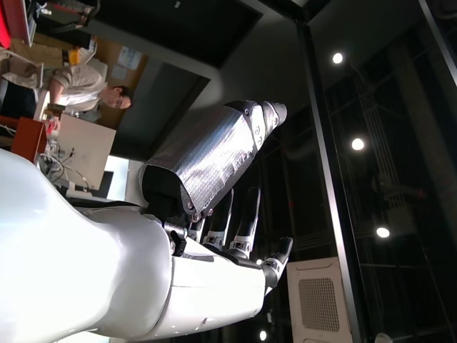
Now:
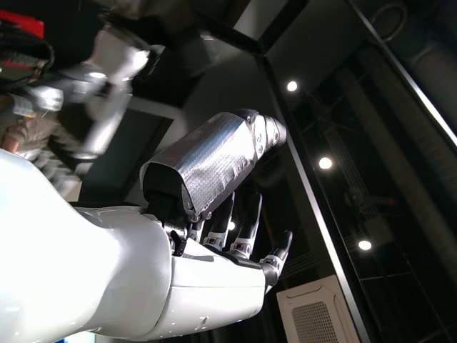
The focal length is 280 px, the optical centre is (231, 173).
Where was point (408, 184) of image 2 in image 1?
[444, 178]
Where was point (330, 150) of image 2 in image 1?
[366, 131]
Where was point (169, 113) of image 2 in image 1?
[206, 73]
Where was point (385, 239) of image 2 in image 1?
[406, 230]
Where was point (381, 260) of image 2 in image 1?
[398, 250]
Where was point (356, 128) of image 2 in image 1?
[399, 111]
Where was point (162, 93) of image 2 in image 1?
[202, 51]
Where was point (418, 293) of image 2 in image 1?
[430, 288]
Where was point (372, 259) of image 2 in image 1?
[388, 247]
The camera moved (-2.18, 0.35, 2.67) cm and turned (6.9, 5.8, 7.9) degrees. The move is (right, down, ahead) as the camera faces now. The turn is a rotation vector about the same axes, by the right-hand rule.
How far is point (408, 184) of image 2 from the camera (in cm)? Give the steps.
Match in image 1: (444, 178)
Lens distortion: small
Without the rotation = (444, 178) rotated by (-6.9, -5.8, -7.9) degrees = (404, 185)
Parallax in x = 404 - 408 = -4 px, too small to triangulate
Estimated depth ≈ 291.7 cm
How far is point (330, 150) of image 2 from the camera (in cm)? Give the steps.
Match in image 1: (366, 131)
Lens distortion: small
Without the rotation = (366, 131) rotated by (-6.9, -5.8, -7.9) degrees = (327, 151)
Parallax in x = 327 - 330 = -3 px, too small to triangulate
Estimated depth ≈ 362.5 cm
